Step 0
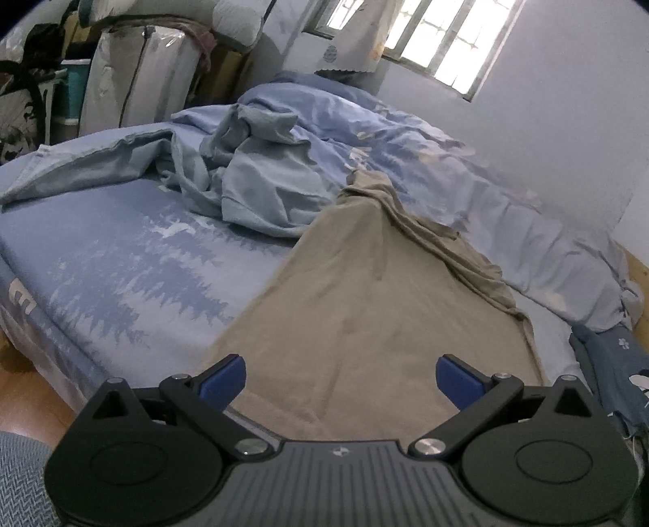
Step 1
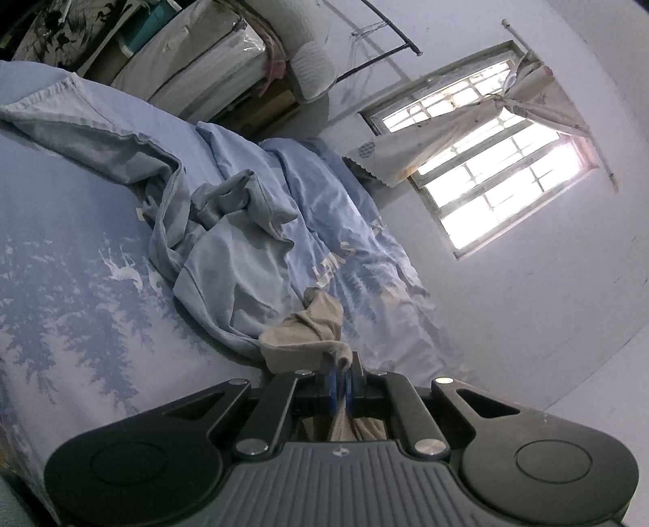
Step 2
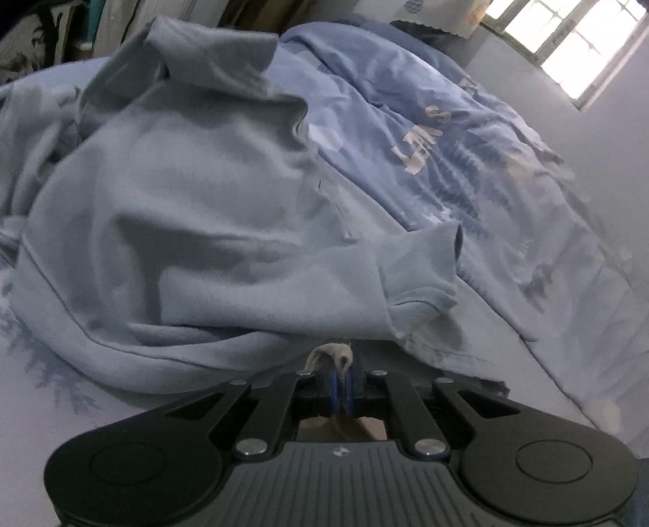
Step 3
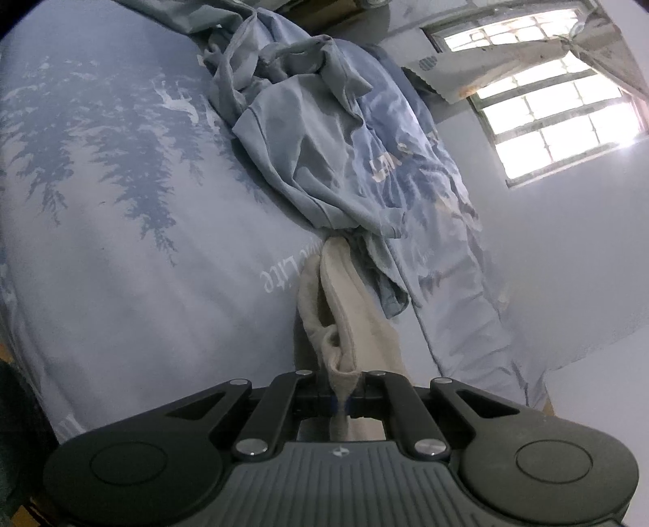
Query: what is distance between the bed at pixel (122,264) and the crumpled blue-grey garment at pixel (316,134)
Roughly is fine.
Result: 309 millimeters
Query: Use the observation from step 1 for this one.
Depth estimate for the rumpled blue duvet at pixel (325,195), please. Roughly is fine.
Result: 1063 millimeters
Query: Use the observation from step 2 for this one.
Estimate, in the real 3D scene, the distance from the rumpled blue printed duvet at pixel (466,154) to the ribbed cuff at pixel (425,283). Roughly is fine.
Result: 503 millimeters
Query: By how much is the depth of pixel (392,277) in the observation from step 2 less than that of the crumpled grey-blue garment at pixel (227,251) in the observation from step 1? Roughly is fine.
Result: 210 millimeters
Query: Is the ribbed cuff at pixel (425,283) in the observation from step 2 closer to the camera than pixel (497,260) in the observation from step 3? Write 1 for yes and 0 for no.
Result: 1
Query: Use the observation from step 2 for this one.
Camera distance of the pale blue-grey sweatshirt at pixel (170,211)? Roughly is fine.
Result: 157 millimeters
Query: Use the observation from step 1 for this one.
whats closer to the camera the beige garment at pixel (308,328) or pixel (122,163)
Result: Pixel (122,163)
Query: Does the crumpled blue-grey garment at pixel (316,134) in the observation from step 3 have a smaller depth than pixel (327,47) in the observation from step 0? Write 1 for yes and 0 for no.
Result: 1
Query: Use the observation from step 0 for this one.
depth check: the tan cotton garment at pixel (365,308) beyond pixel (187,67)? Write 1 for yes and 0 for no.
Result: 0
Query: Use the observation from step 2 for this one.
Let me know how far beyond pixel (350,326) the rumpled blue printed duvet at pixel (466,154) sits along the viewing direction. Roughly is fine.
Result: 392 millimeters
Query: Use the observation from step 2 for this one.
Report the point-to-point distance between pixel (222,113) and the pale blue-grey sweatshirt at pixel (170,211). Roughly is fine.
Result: 106 millimeters
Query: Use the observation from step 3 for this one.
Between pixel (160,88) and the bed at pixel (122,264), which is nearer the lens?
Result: The bed at pixel (122,264)
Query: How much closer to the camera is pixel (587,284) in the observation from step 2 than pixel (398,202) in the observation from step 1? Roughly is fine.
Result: 885 millimeters
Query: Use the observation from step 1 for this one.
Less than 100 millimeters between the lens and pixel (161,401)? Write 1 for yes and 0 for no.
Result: 0
